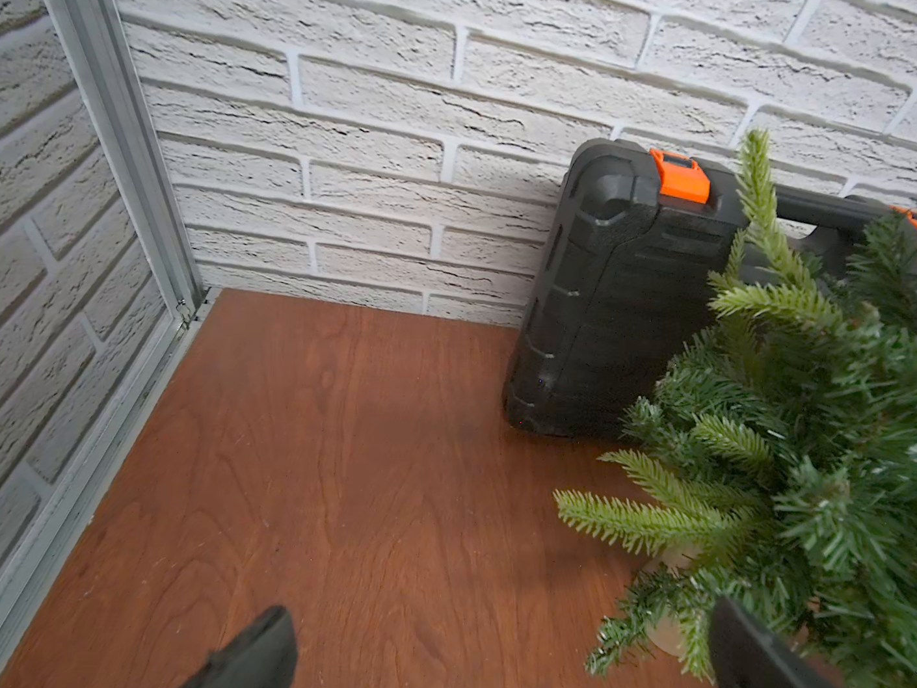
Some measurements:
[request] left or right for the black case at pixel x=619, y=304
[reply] Right.
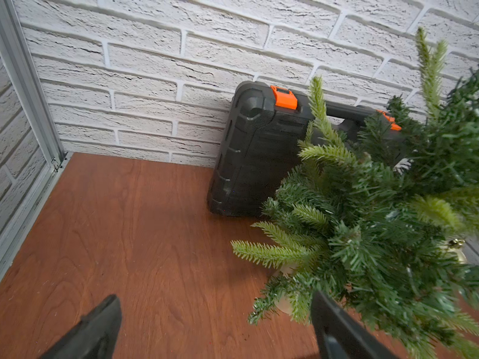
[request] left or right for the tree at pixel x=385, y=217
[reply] Right.
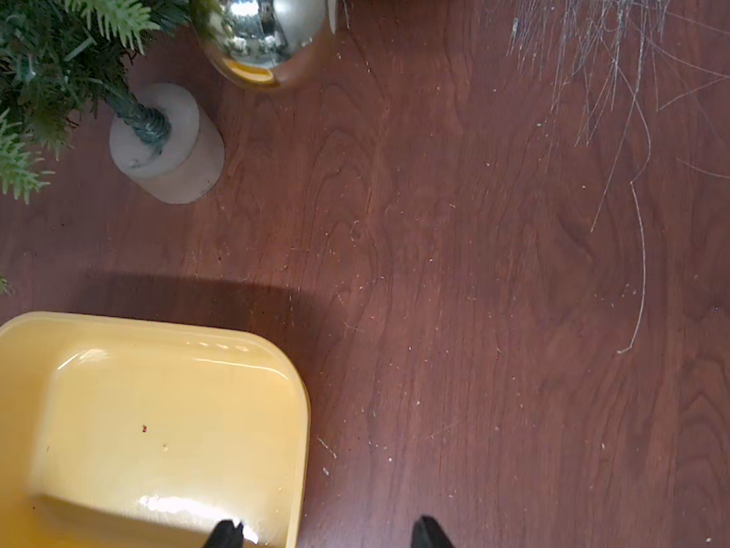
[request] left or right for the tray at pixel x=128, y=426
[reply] Left.
